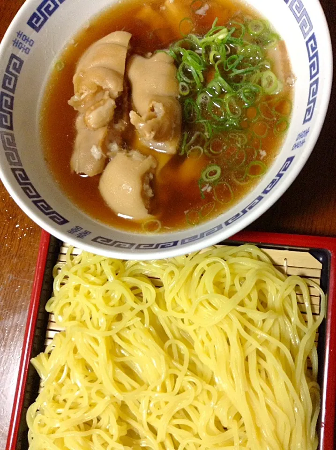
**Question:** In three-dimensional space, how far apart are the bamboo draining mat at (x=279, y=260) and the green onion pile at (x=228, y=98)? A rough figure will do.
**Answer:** approximately 102 millimeters

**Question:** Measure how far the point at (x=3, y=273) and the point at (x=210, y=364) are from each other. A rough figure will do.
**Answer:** approximately 148 millimeters

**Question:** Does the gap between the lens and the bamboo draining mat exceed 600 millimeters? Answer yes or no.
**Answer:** no

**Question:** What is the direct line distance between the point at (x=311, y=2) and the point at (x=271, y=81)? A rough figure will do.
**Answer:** approximately 48 millimeters

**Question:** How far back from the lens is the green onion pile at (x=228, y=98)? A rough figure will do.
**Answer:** approximately 296 millimeters

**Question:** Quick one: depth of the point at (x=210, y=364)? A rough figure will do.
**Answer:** approximately 298 millimeters

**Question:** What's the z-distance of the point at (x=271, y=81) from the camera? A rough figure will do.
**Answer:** approximately 292 millimeters

